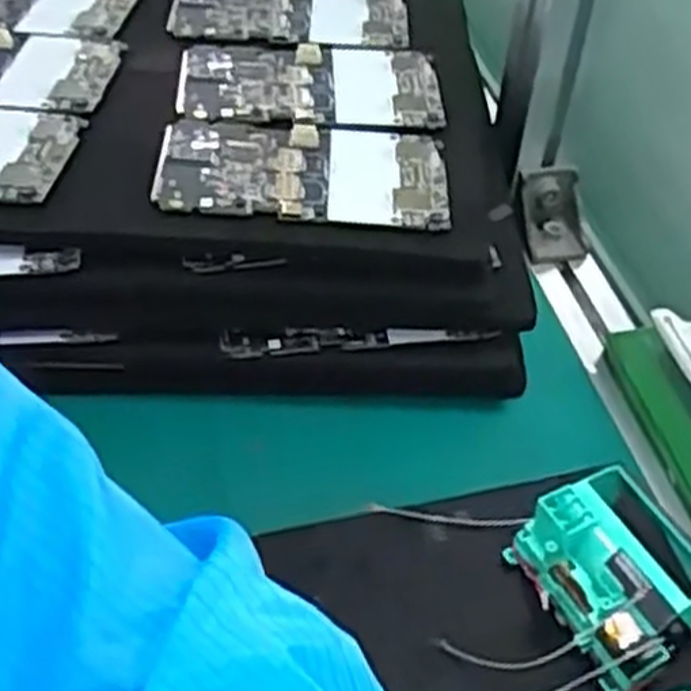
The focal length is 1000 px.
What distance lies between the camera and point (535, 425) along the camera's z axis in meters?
0.49

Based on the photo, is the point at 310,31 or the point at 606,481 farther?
the point at 310,31

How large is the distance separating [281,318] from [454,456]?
113mm

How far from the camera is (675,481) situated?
1.576 feet

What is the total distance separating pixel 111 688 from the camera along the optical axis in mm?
277

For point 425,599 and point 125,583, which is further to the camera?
point 425,599

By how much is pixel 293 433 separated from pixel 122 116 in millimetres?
174

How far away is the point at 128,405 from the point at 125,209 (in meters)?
0.11

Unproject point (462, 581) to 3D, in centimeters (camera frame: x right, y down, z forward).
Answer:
(4.7, 9.4, 40.6)

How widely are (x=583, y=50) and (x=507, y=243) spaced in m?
0.12

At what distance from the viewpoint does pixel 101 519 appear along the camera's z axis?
0.30 m

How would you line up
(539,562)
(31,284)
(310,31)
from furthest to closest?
(310,31) > (31,284) > (539,562)

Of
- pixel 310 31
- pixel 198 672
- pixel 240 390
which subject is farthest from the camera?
pixel 310 31

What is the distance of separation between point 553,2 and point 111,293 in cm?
27.2

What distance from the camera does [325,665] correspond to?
0.933 feet

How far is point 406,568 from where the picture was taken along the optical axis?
0.41 metres

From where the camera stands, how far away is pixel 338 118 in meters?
0.49

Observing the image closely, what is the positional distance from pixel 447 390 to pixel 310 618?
21.2 centimetres

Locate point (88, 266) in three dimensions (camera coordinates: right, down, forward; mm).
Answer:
(-112, -34, 437)

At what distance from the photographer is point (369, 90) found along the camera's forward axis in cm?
50.2

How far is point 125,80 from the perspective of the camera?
499 mm

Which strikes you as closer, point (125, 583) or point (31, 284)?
point (125, 583)

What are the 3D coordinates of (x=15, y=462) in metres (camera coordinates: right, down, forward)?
(-0.097, 0.034, 0.297)
